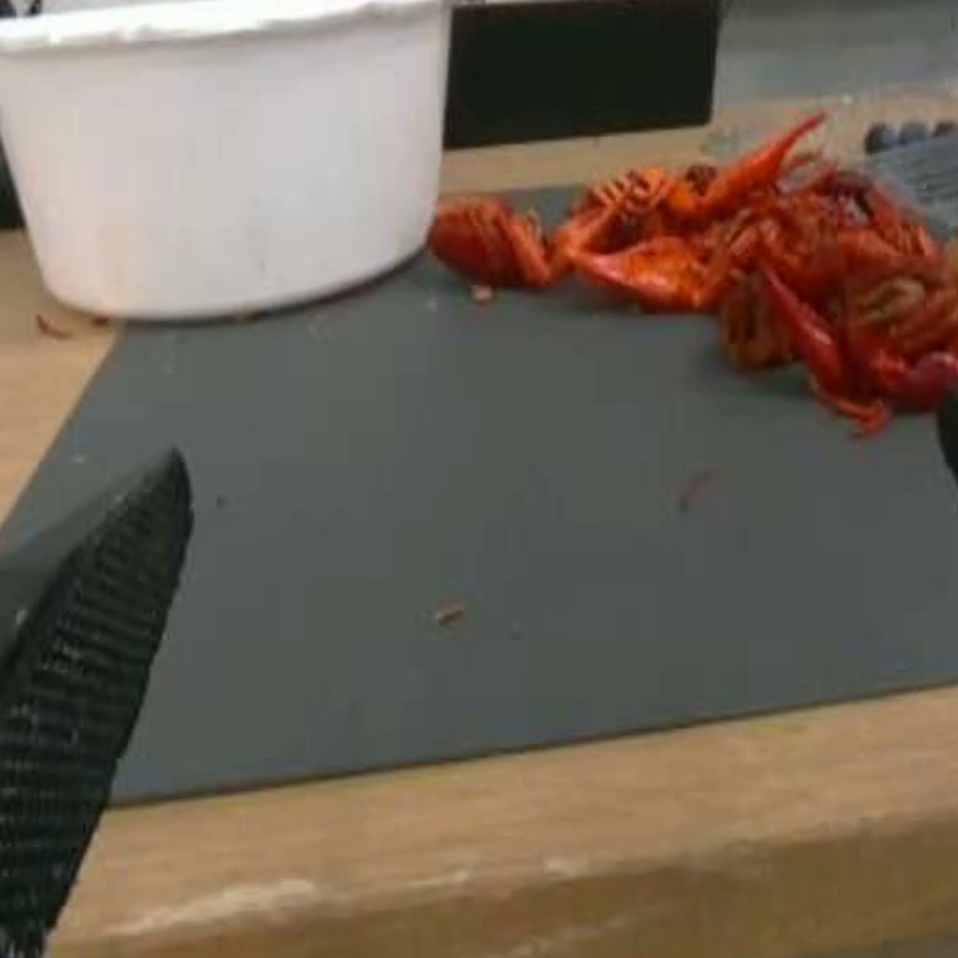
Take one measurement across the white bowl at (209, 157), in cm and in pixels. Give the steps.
Physical span ~ 17.9 cm
Endpoints: (14, 176), (441, 136)
Apparent span = sqrt((441 - 14)**2 + (176 - 136)**2) = 429 px
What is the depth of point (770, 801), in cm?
15.7
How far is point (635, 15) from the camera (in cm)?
66.3
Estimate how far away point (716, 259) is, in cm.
35.4
